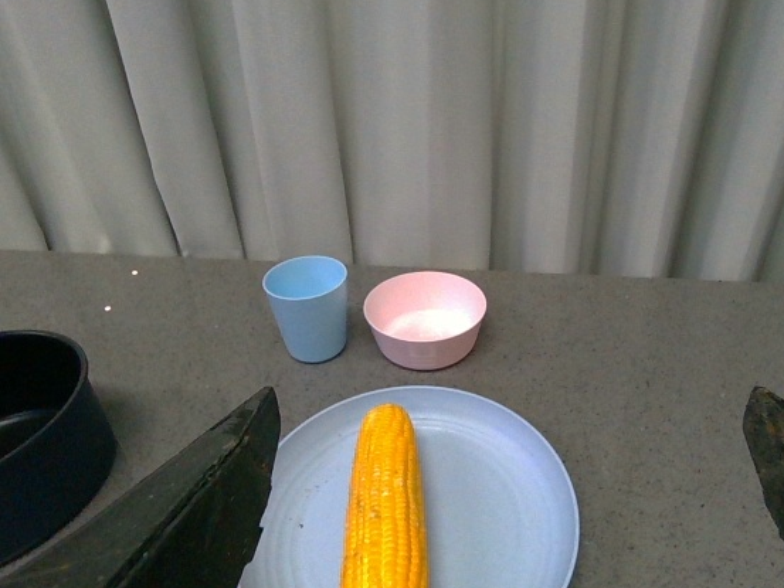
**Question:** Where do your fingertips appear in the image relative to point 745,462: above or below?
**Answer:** above

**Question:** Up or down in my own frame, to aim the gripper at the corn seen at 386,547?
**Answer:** down

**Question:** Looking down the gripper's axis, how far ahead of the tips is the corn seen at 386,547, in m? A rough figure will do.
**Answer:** 0.12 metres

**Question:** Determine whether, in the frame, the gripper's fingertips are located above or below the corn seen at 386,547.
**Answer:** above

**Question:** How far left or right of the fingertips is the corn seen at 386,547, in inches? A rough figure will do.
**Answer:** left by 2 inches

